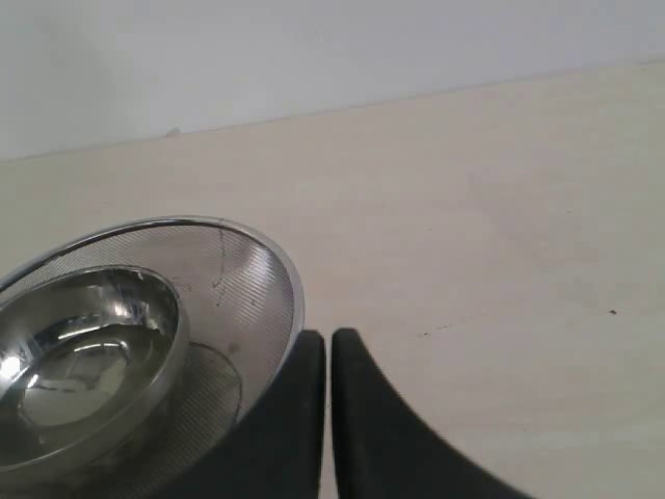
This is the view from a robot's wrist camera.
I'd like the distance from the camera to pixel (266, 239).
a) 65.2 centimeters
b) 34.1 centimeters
b
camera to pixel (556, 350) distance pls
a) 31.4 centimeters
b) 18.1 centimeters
a
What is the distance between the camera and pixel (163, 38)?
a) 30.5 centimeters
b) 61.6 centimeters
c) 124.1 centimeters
b
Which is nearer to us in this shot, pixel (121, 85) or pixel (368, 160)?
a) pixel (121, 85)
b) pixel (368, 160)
b
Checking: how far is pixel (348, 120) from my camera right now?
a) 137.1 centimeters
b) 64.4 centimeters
b
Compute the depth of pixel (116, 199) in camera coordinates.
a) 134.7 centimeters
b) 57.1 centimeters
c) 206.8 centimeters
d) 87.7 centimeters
b
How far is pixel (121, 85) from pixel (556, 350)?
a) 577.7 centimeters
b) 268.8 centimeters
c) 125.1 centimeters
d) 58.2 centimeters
d
